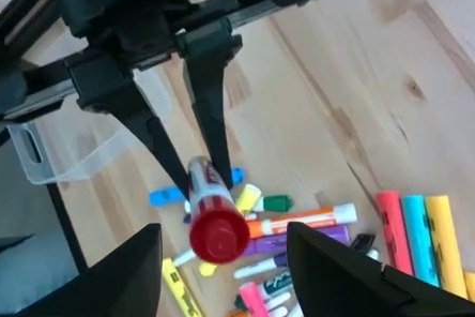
1. Suppose both were swapped for identical balls at the same spots. Which ball would appear tinier, the red cap at 218,232 or the light blue marker at 413,200?
the light blue marker
2. If the picture were rotated 90 degrees clockwise, would the red cap at 218,232 appear above or below the red marker at 387,196?
above
3. If depth is the z coordinate along the optical axis, pointing away from the lens, is the depth of the red cap at 218,232 higher than that of the red marker at 387,196?
no
4. When the light blue marker at 413,200 is pulled away from the red cap at 218,232, which side of the light blue marker at 413,200 goes first, left or right?
right
5. Suppose the red marker at 387,196 gets bumped rightward in the photo. Does that move it toward the centre?
no
